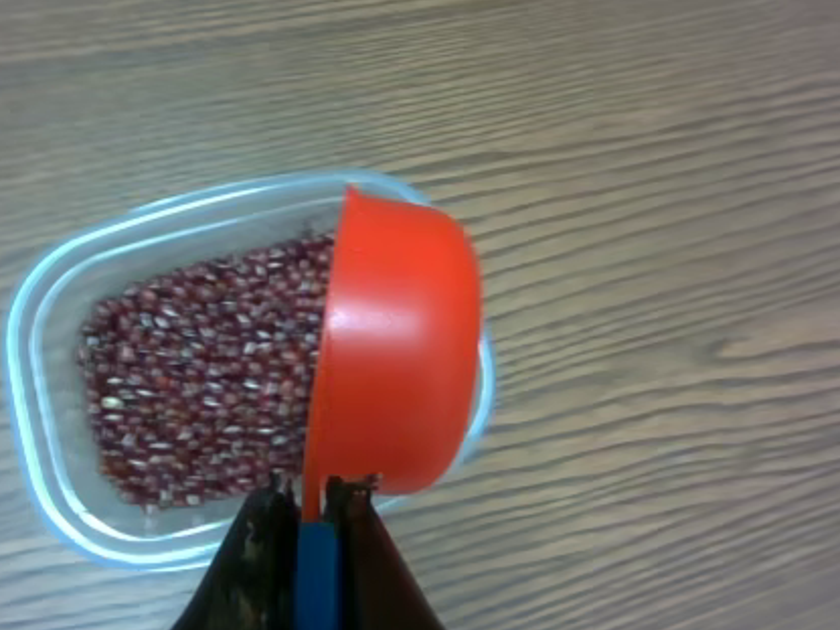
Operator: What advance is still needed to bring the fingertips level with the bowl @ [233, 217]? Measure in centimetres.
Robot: 15 cm
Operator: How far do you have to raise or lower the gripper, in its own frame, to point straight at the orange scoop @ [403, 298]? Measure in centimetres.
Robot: up: 2 cm
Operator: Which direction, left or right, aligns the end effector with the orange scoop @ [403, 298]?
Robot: right
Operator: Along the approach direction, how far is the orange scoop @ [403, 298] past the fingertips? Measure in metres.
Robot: 0.03 m
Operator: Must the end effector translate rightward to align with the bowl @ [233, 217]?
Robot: no
